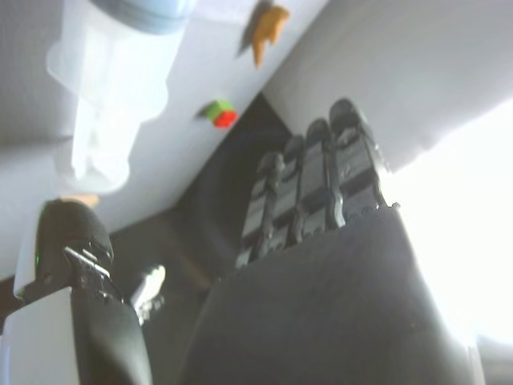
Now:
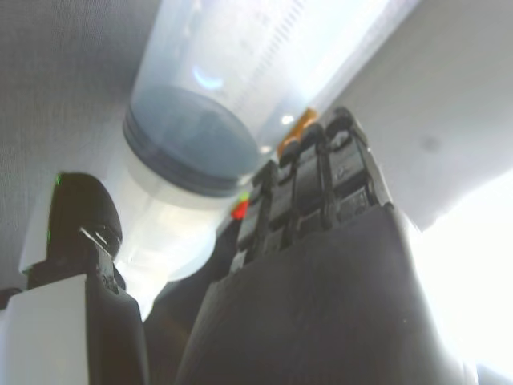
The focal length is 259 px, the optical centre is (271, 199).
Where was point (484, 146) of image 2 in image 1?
[470, 76]
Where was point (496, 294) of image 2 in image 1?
[461, 232]
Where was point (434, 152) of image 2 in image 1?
[420, 80]
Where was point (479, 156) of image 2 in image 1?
[464, 86]
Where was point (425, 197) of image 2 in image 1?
[405, 129]
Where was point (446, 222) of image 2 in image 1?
[423, 156]
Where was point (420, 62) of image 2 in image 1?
out of view
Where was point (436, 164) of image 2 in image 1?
[420, 93]
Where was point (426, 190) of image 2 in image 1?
[407, 121]
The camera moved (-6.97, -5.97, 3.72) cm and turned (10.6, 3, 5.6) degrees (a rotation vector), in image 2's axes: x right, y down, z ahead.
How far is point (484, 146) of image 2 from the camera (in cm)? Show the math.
Same point in image 1: (470, 76)
Lens distortion: small
Without the rotation = (470, 76) rotated by (-10.6, -3, -5.6) degrees = (427, 118)
Disparity in x = 427 - 484 = -57 px
Pixels from centre = 427 - 271 = 156 px
Depth = (focal length * move right - pixels from centre * move ahead) / disparity = (259 * (-6.97) - 156 * 3.72) / (-57) = (-1805.23 - 580.32) / (-57) = -2385.55 / (-57) = 41.9 cm
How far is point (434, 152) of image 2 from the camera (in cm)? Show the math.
Same point in image 1: (420, 80)
Lens distortion: small
Without the rotation = (420, 80) rotated by (-10.6, -3, -5.6) degrees = (385, 125)
Disparity in x = 385 - 434 = -49 px
Pixels from centre = 385 - 271 = 114 px
Depth = (focal length * move right - pixels from centre * move ahead) / disparity = (259 * (-6.97) - 114 * 3.72) / (-49) = (-1805.23 - 424.08) / (-49) = -2229.31 / (-49) = 45.5 cm
